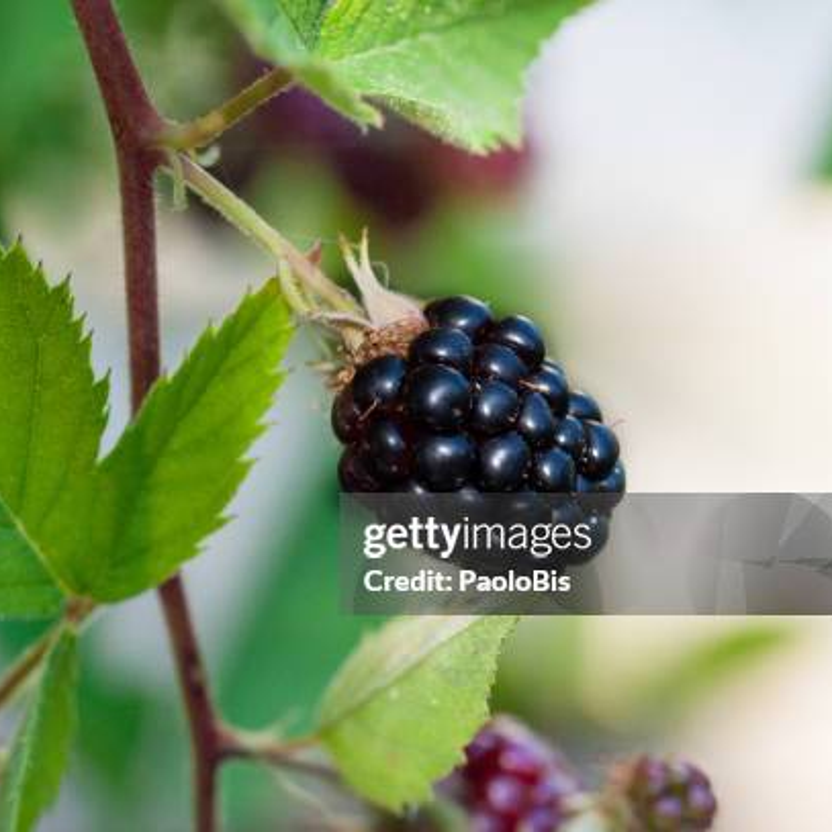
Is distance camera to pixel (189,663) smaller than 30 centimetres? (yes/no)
Yes.
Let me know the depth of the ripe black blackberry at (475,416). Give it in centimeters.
Roughly 18.2 centimetres from the viewpoint.
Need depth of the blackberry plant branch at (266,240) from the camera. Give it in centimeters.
Maybe 17.6 centimetres.
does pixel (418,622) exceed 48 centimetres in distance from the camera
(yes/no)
No.
